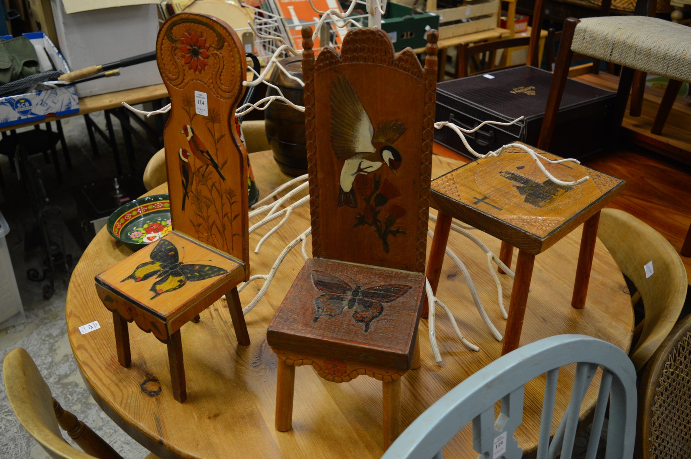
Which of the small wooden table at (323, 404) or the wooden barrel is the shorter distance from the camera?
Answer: The small wooden table.
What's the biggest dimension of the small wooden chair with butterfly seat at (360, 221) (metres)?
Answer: 0.72m.
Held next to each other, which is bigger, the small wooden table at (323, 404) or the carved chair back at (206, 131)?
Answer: The small wooden table.
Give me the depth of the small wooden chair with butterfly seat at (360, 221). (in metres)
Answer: 1.48m.
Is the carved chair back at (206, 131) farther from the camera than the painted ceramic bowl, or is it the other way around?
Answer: The painted ceramic bowl.
